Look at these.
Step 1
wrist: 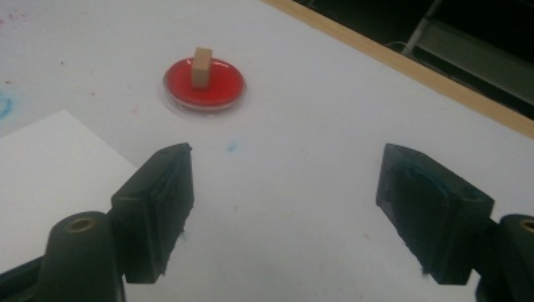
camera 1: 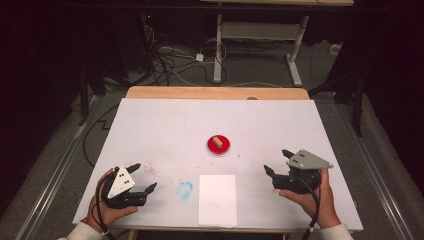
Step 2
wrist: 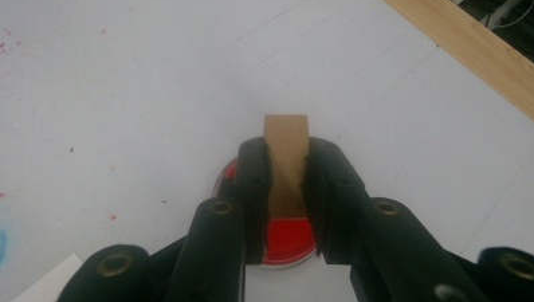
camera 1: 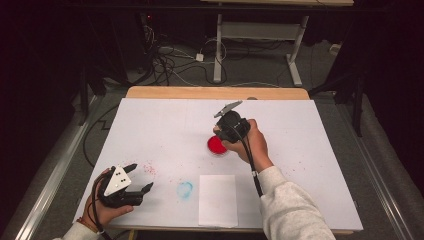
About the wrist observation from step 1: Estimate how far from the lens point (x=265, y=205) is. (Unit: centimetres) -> 22.2 cm
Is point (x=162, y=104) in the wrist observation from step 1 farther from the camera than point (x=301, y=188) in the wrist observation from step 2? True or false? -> true
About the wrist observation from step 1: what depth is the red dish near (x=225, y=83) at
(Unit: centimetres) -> 28.9 cm
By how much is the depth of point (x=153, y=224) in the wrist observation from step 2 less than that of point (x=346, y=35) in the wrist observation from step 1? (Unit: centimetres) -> 30.1 cm
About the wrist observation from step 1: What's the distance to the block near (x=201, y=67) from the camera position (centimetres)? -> 26.1 cm
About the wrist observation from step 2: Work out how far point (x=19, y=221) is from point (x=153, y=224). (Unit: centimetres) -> 8.1 cm
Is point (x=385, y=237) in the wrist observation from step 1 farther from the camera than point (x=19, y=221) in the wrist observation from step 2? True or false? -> true
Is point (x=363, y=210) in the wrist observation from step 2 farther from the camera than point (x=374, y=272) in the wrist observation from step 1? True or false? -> false
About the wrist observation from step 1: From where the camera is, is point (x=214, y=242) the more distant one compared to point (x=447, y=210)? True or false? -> true
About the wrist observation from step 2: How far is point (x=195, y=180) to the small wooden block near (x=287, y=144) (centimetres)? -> 11.1 cm
